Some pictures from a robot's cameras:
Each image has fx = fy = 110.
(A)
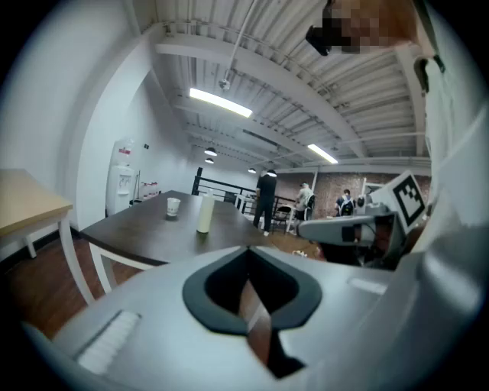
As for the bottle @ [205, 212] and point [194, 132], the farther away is point [194, 132].
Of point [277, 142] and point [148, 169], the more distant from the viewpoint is point [277, 142].
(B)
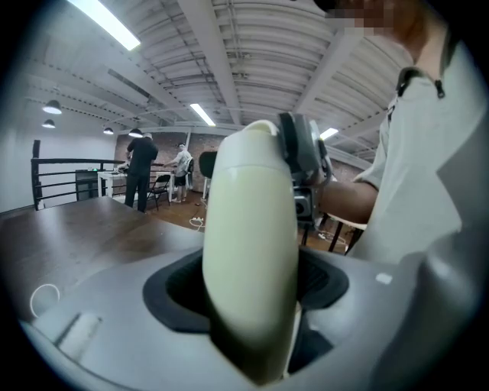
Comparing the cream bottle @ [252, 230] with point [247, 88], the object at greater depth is point [247, 88].
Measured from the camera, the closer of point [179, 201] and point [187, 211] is point [187, 211].
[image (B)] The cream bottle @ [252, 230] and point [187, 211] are 2.60 m apart.
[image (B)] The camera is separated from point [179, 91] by 1.99 m.
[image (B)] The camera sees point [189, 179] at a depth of 2.64 m.
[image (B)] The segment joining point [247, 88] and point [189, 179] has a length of 2.42 m.
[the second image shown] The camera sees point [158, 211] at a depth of 1.96 m.
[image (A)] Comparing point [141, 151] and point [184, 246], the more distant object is point [141, 151].
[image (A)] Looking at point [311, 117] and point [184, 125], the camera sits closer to point [311, 117].
